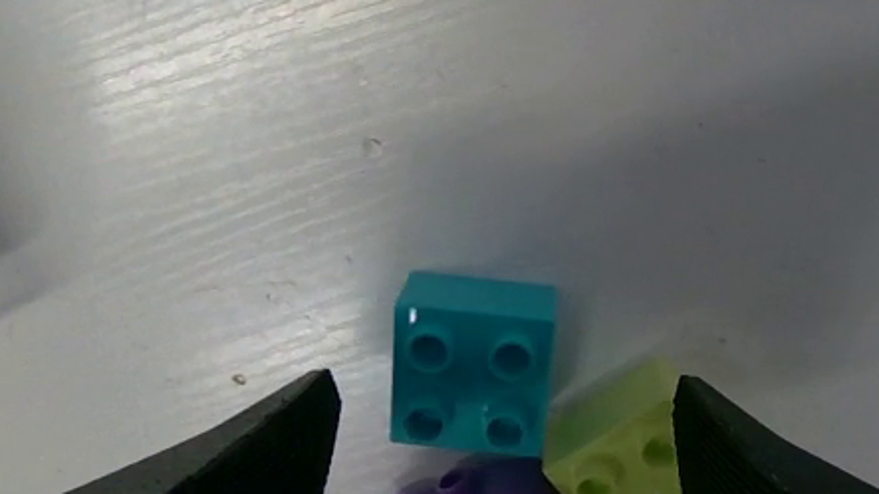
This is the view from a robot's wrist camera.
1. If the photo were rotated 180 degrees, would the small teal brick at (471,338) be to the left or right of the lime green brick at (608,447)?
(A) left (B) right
B
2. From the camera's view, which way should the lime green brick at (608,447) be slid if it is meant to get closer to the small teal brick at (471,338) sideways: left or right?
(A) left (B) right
A
